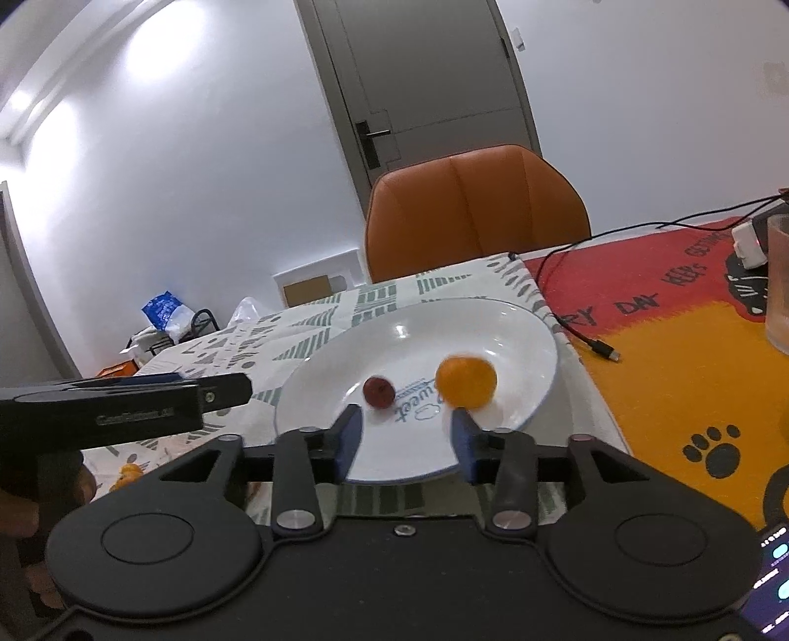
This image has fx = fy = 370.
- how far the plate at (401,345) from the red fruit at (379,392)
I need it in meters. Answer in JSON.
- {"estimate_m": 0.069}
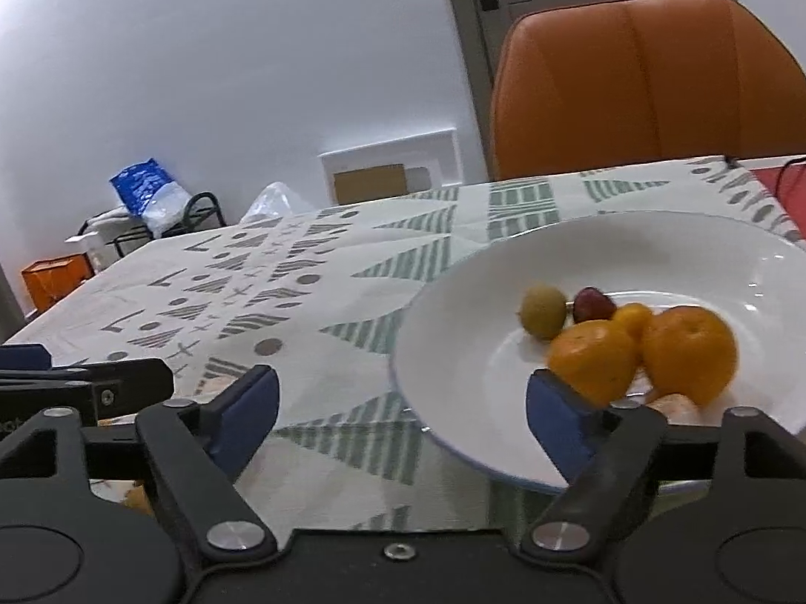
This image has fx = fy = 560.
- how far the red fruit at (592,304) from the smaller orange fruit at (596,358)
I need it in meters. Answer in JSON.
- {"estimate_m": 0.056}
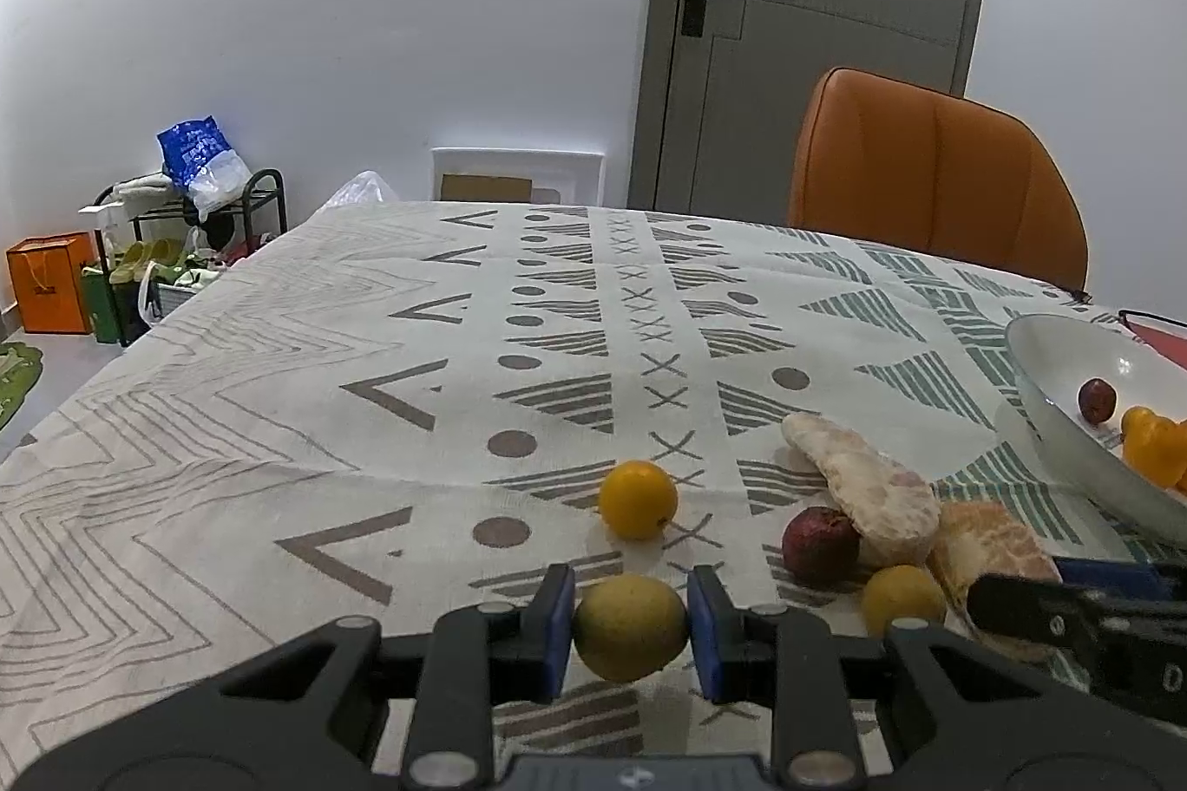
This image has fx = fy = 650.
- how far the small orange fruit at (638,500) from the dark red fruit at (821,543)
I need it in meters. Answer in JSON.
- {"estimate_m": 0.059}
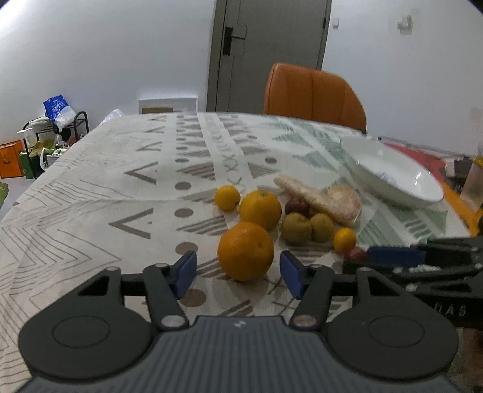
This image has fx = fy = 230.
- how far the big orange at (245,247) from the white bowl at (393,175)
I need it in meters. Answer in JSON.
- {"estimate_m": 0.355}
